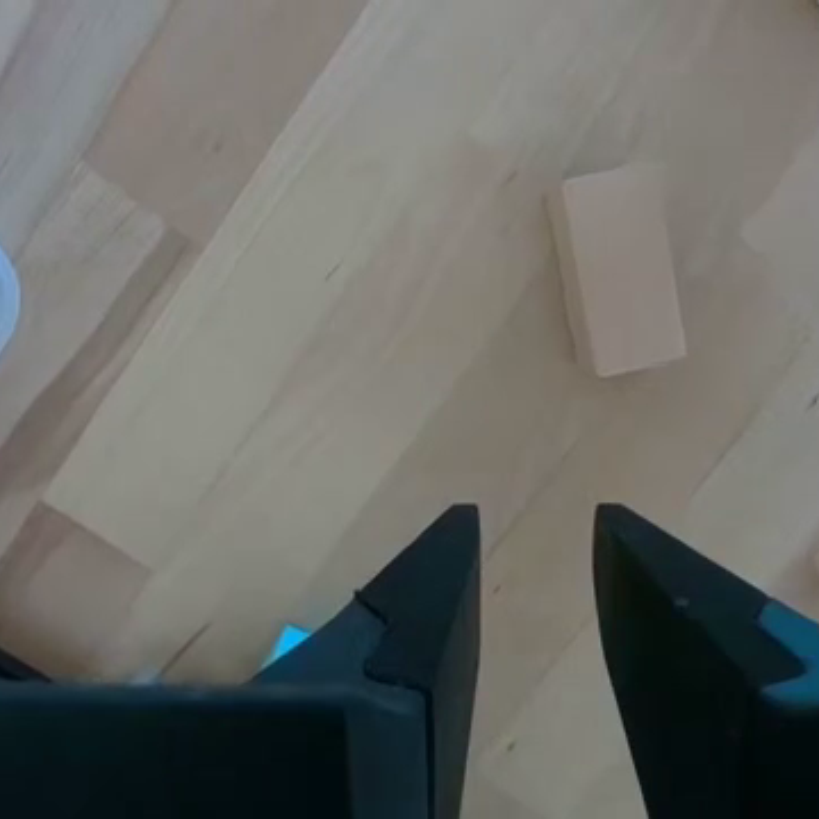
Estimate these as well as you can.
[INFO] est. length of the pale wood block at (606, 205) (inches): 2.4
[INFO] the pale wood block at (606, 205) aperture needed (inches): 1.3
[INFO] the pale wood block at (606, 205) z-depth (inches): 8.9
